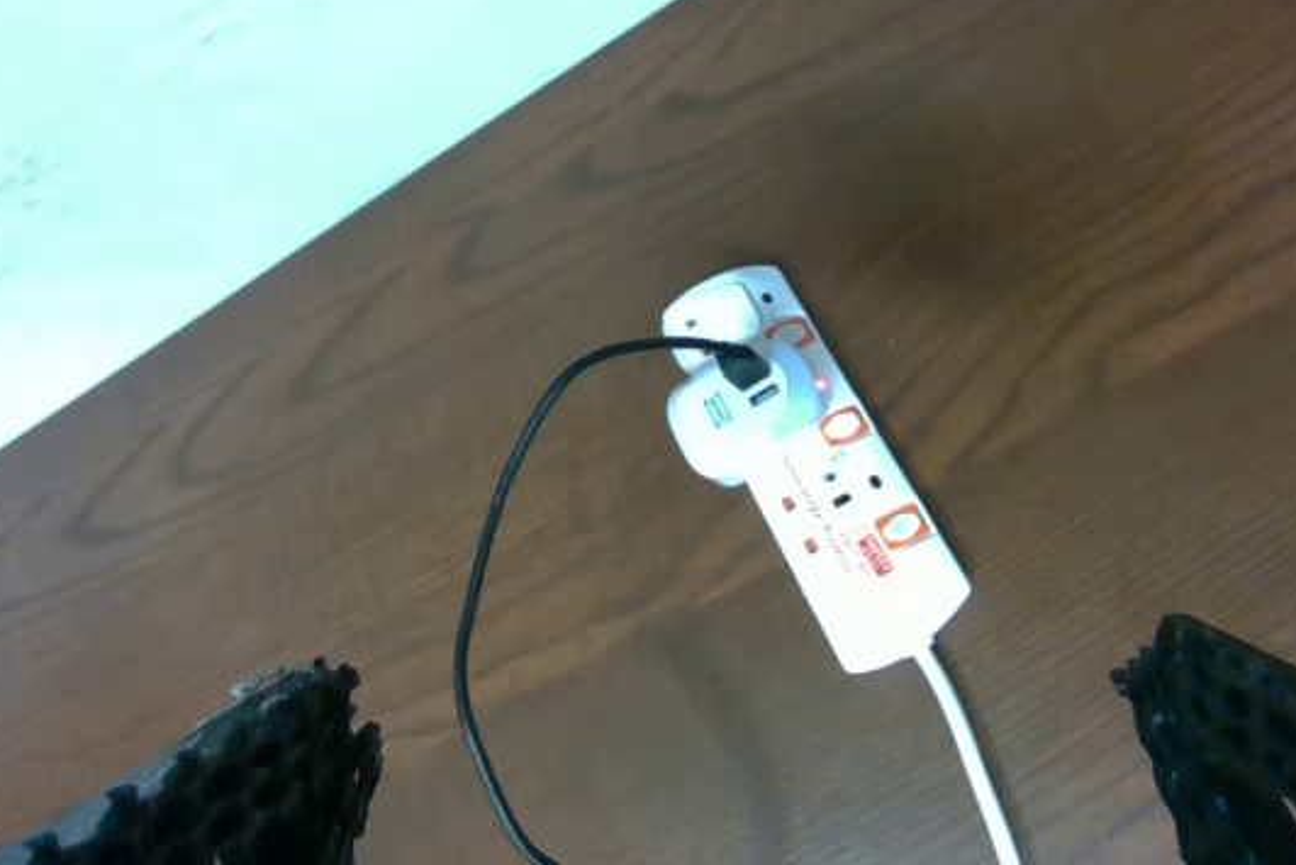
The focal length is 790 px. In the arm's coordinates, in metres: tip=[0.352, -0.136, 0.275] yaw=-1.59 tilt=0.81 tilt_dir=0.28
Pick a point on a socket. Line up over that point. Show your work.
Socket: pixel (834, 510)
Where the gripper would land: (907, 703)
Error right in the picture ≈ -0.025 m
Error up in the picture ≈ 0.083 m
Picture right, in the arm's axes = (cos(yaw), sin(yaw)) = (cos(-1.59), sin(-1.59)) = (-0.019, -1.000)
Picture up, in the arm's axes = (-sin(yaw), cos(yaw)) = (1.000, -0.019)
Move = error right * picture right + error up * picture up = -0.025 * (-0.019, -1.000) + 0.083 * (1.000, -0.019) = (0.083, 0.023) m
Goal = tip + move = (0.352, -0.136) + (0.083, 0.023) = (0.435, -0.113) m
Distance to move = sqrt(0.083^2 + 0.023^2) = 0.086 m
Lined up before moving (within 0.02 m)? 0.086 >= 0.02, so no
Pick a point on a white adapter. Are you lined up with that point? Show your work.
White adapter: pixel (724, 413)
Where the gripper would land: (907, 703)
Error right in the picture ≈ -0.065 m
Error up in the picture ≈ 0.122 m
Picture right, in the arm's axes = (cos(yaw), sin(yaw)) = (cos(-1.59), sin(-1.59)) = (-0.019, -1.000)
Picture up, in the arm's axes = (-sin(yaw), cos(yaw)) = (1.000, -0.019)
Move = error right * picture right + error up * picture up = -0.065 * (-0.019, -1.000) + 0.122 * (1.000, -0.019) = (0.123, 0.063) m
Goal = tip + move = (0.352, -0.136) + (0.123, 0.063) = (0.475, -0.073) m
Distance to move = sqrt(0.123^2 + 0.063^2) = 0.138 m
Lined up (within 0.02 m)? 0.138 >= 0.02, so no
